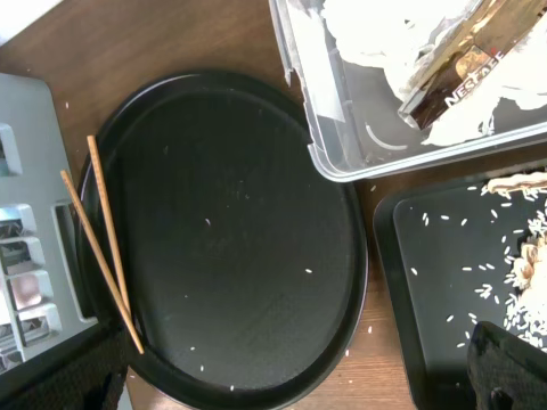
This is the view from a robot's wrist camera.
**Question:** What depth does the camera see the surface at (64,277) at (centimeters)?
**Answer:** About 45.4 cm

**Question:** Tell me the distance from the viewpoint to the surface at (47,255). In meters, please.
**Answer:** About 0.444 m

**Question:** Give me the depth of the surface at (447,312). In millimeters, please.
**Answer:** About 299 mm

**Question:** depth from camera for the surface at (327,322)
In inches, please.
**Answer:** About 13.7 in

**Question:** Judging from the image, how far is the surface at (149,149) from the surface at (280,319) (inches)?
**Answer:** About 9.4 in

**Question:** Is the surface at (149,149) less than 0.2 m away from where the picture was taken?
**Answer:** No

